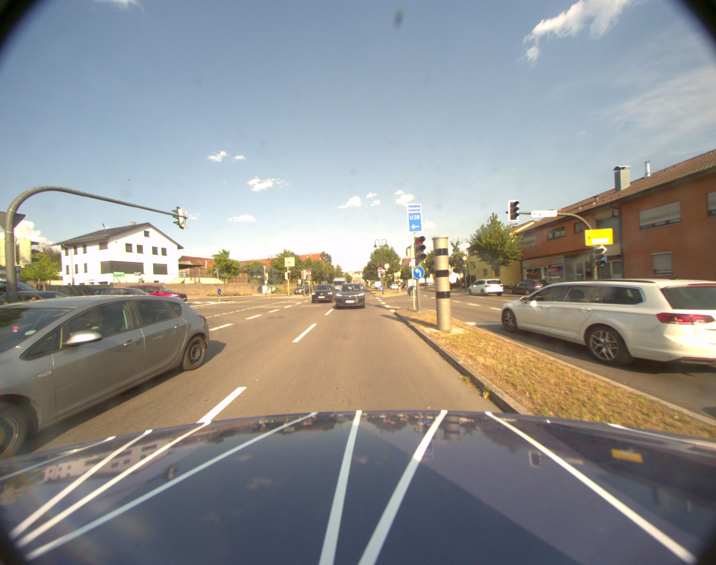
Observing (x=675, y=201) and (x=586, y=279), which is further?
(x=586, y=279)

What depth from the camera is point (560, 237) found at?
24690 millimetres

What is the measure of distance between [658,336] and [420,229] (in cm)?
863

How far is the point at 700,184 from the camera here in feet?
46.4

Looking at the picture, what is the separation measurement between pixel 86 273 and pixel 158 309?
168ft

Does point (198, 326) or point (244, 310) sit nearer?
point (198, 326)

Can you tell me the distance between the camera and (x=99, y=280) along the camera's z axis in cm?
3740

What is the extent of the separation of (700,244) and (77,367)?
25479 millimetres

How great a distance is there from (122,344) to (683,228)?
2580 centimetres

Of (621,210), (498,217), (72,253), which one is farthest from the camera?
(72,253)

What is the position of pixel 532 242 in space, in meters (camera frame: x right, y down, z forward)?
(19.48, -4.76, 28.22)

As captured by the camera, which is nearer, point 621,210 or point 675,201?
point 675,201

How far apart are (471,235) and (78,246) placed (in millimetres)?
57014

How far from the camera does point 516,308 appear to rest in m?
6.84

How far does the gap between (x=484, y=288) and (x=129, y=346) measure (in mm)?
25215

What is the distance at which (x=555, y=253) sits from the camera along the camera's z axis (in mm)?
24969

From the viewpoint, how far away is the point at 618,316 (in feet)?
13.6

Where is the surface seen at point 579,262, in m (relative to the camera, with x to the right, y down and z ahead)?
(20.73, -2.18, 23.73)

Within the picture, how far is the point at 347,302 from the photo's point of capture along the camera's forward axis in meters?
15.0

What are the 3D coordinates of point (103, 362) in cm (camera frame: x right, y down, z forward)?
(-312, 94, 307)

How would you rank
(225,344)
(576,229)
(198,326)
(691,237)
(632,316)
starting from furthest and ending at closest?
(576,229) > (691,237) > (225,344) > (198,326) > (632,316)

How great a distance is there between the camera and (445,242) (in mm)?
6952

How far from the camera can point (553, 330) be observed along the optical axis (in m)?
5.37
